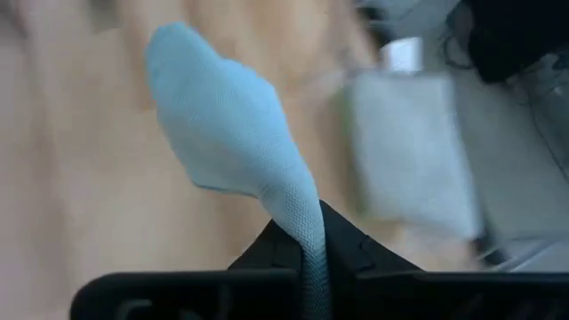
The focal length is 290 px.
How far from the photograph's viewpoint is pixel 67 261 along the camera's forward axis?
0.202 metres

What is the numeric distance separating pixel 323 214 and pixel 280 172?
0.061 feet

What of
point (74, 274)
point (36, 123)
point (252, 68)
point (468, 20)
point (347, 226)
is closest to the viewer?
point (347, 226)

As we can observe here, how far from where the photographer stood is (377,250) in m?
0.068

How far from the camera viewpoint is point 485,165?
180.9 cm

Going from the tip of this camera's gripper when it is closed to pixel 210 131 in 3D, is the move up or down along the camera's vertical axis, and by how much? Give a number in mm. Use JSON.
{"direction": "up", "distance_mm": 29}

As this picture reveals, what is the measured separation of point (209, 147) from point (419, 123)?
0.230 meters

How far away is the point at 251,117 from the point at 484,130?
7.494ft

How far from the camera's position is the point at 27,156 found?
21.5cm

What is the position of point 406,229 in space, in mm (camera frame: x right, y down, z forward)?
(137, 75, 315)

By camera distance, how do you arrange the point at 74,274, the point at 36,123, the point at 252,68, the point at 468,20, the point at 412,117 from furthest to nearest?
the point at 468,20 → the point at 252,68 → the point at 412,117 → the point at 36,123 → the point at 74,274

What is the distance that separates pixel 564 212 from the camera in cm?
194.5

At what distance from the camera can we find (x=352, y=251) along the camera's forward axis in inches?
2.65

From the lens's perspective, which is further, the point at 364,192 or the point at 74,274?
the point at 364,192

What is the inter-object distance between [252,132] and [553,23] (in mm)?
2313

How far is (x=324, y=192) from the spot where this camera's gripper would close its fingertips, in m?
0.190

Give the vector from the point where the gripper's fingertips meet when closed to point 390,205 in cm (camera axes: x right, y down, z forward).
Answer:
(8.6, 2.0, 14.5)

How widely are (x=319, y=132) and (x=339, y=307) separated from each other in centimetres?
25.6

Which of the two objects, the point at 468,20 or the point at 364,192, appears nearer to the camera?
the point at 364,192

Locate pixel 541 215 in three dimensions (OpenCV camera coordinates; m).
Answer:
(1.690, 0.348, 1.852)

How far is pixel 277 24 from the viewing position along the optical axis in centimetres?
35.2

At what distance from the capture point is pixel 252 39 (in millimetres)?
330

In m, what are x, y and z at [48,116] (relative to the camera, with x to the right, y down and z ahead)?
(-0.187, -0.036, 0.229)

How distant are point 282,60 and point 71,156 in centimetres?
22.9

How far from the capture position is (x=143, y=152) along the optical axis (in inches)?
9.67

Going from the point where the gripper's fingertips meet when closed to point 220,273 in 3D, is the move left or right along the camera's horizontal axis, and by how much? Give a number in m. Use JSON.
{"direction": "left", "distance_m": 0.018}

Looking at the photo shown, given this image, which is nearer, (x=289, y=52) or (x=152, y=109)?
(x=152, y=109)
